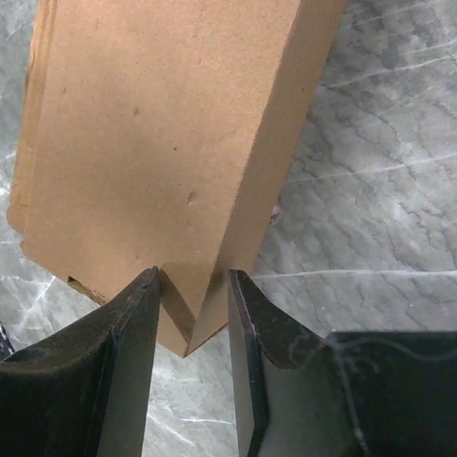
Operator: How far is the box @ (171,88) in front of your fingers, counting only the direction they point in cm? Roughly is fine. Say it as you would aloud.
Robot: four centimetres
